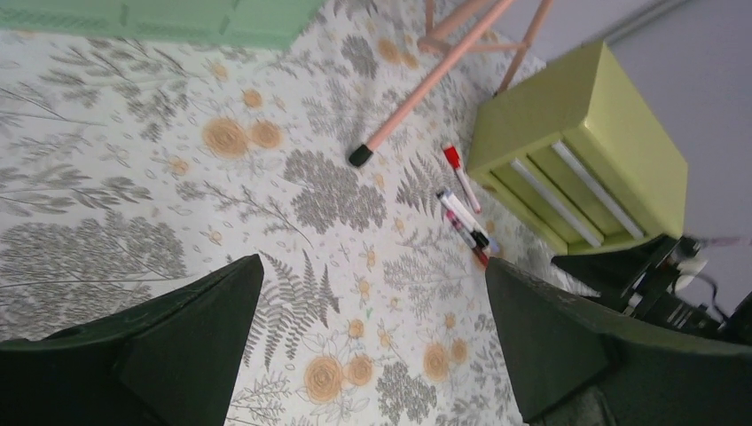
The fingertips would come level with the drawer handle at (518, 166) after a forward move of 31cm.
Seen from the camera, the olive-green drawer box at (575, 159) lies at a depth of 49cm.
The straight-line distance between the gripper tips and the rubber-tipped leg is 29cm.
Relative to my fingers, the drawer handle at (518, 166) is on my right.
